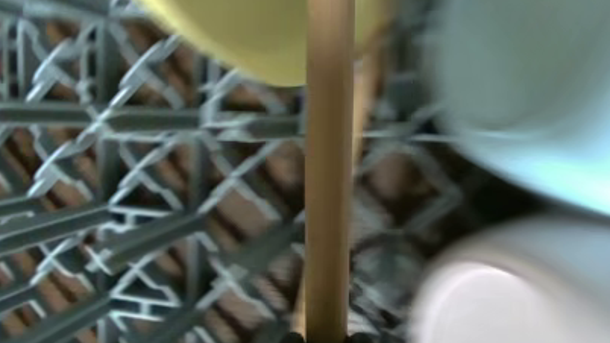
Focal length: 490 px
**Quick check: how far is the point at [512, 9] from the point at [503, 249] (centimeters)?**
Close to 7.4 cm.

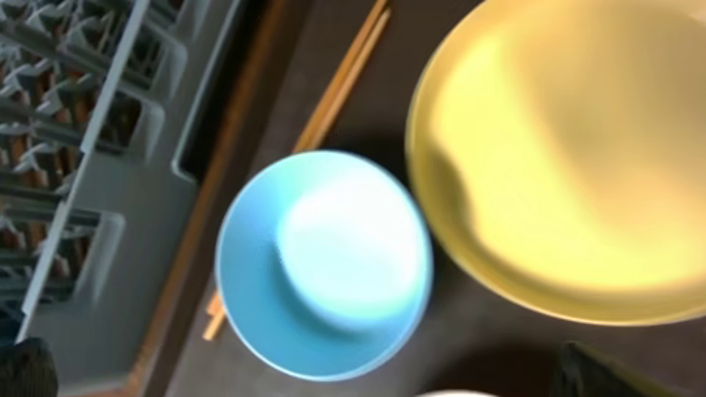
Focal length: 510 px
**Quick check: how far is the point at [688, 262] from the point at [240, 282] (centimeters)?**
Close to 22.7 cm.

